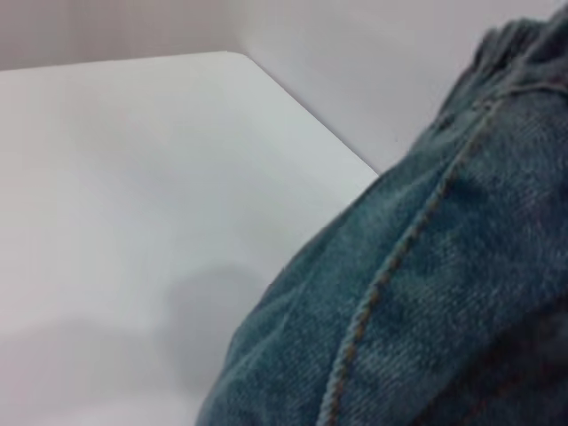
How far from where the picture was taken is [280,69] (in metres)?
0.573

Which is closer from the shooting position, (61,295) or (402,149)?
(61,295)

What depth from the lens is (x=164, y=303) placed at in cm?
33.5

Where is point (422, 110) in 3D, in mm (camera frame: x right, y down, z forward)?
(101, -79, 412)

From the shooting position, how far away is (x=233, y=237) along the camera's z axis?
0.389m

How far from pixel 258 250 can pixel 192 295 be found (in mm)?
61

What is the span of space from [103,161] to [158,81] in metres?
0.150

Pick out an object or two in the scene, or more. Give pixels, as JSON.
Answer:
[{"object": "denim", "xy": [426, 294]}]

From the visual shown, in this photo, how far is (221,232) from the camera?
390mm

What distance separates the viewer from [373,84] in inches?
17.88

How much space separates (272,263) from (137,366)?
4.57 inches

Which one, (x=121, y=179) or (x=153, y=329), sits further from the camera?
(x=121, y=179)

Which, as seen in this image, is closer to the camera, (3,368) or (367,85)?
(3,368)

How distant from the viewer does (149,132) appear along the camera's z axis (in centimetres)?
47.7

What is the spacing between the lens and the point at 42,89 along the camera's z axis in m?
0.509

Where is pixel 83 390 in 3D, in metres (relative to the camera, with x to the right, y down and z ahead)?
(-0.108, 0.092, 0.284)

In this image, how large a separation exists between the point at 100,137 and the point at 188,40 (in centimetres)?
30.1

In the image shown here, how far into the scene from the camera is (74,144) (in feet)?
1.470
